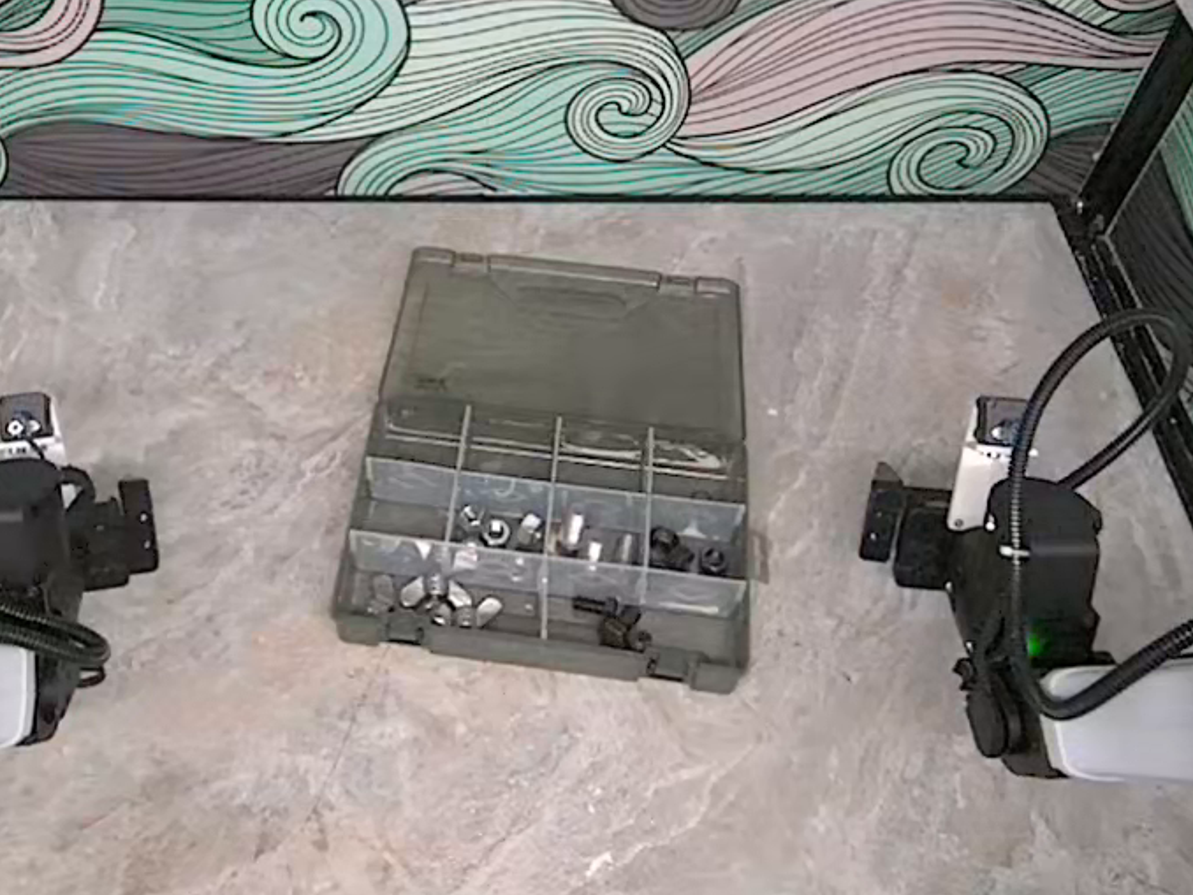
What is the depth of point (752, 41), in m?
1.145
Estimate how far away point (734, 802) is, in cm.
87.4
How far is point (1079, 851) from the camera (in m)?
0.852
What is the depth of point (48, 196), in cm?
125.6
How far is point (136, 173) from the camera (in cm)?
123.9
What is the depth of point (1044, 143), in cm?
123.6
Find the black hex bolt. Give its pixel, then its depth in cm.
(618, 630), 93.4 cm
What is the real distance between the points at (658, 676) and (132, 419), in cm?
48.1
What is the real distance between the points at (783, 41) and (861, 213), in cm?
20.7
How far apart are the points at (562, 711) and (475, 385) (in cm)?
28.5
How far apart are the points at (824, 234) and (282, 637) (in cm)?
63.2
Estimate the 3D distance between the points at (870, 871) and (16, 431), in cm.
62.9
